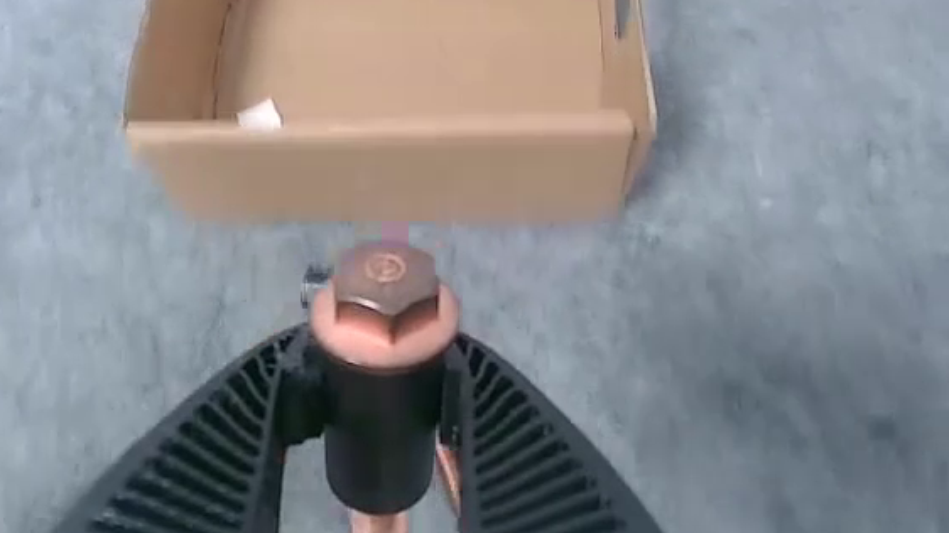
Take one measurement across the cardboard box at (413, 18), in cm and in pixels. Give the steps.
Physical size: about 19.9 cm
Endpoints: (146, 18), (639, 18)
Size in the image = 639 - 146 = 493 px
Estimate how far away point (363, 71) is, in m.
0.367
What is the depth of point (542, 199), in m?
0.293
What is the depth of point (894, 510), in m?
0.256
